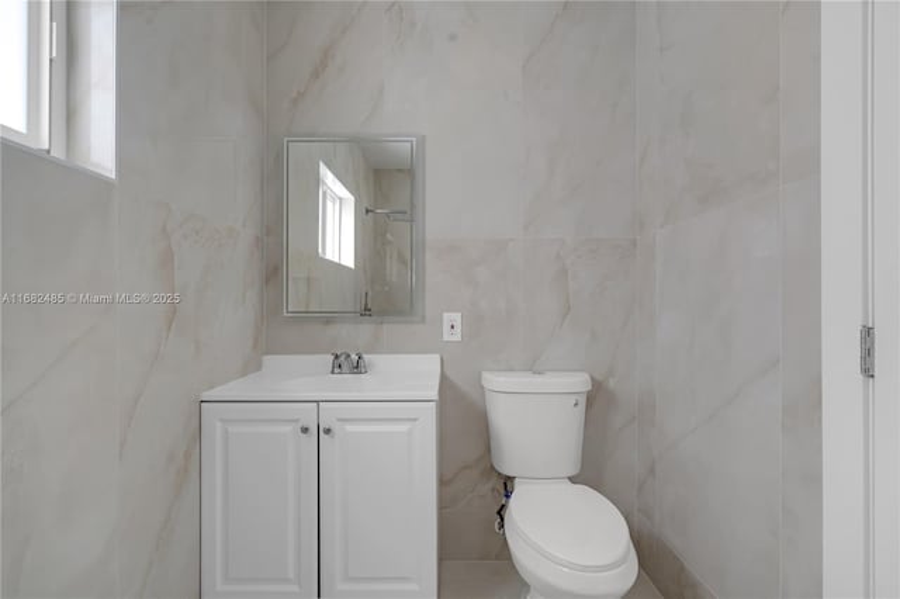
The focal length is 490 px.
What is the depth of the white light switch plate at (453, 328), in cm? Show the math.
Edges: (452, 312), (452, 341)
Physical size ≈ 11.8 cm
Apparent size = 341 − 312 = 29 px
Depth = focal length × physical size ÷ apparent size = 490 × 11.8 ÷ 29 = 199.4 cm
